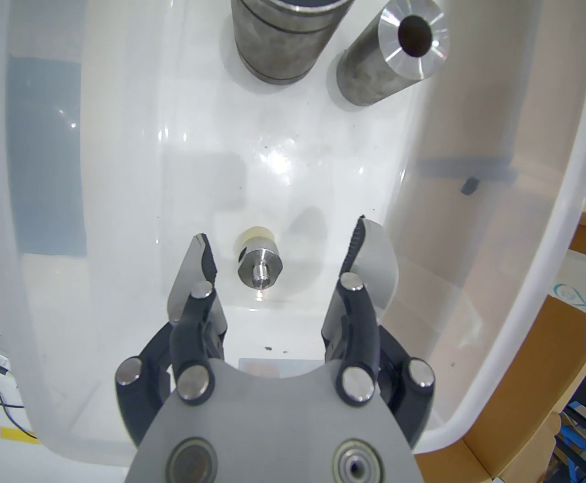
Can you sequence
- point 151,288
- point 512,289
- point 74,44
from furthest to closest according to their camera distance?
point 151,288
point 74,44
point 512,289

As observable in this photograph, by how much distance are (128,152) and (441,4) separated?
23.1cm

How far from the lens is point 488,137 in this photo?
106mm

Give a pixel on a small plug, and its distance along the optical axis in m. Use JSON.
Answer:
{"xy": [257, 266], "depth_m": 0.117}

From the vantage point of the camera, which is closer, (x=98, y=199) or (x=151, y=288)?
(x=98, y=199)

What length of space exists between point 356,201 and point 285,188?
5.6 cm

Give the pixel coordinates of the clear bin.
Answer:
[562,228]

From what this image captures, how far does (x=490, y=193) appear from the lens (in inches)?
4.07

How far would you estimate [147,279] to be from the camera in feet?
0.529

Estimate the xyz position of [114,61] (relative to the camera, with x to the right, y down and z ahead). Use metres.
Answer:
(-0.100, -0.100, 0.119)

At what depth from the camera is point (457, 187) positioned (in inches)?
4.83

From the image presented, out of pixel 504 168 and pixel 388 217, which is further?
pixel 388 217

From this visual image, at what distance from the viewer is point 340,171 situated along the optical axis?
0.518 ft

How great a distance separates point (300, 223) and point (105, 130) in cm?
13.9

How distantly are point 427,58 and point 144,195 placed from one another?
0.177 meters

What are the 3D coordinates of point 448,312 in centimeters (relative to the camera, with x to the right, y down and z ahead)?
(9.2, 4.6, 11.9)

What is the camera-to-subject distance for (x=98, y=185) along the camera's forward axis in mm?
137

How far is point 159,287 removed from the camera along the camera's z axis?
16.5 cm

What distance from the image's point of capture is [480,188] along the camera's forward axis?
10.9cm
